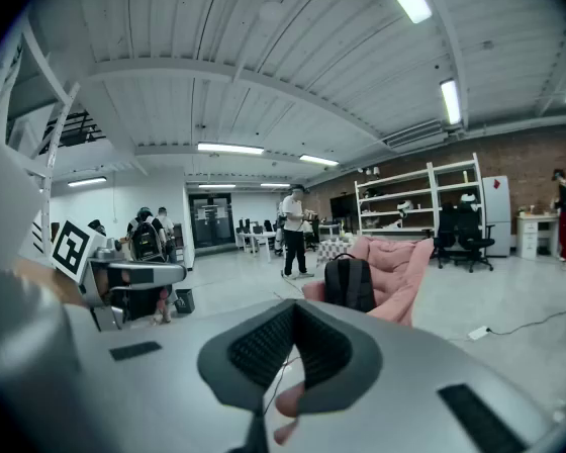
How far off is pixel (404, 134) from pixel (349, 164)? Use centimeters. roughly 227.4 centimeters
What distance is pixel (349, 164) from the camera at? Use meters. 4.657 meters, roughly.
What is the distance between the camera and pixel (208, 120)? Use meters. It's about 2.179 meters away.
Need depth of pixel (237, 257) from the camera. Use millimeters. Looks like 5010 millimeters.
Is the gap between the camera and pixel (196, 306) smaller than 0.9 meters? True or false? False.
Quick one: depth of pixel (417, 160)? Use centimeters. It's roughly 281.9 centimeters from the lens.
